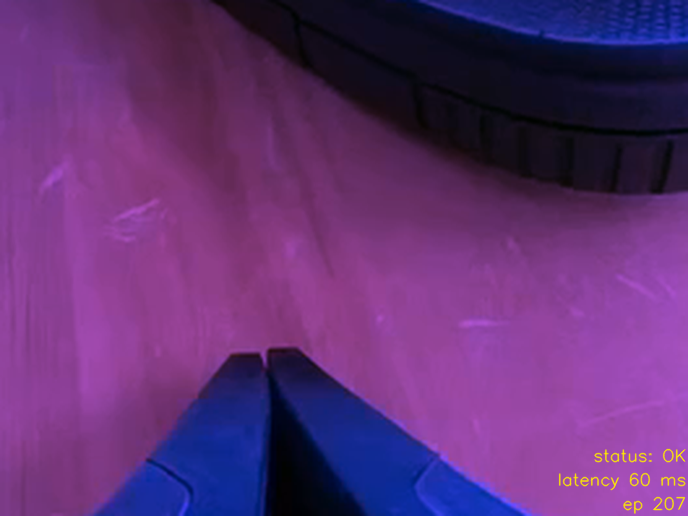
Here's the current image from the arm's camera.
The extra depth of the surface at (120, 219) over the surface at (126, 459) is 2 cm.
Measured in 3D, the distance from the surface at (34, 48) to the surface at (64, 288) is 5 cm.
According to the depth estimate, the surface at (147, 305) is 12 cm from the camera.
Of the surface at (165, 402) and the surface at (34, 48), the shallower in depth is the surface at (165, 402).
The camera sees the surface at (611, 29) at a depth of 11 cm.
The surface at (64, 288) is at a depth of 12 cm.
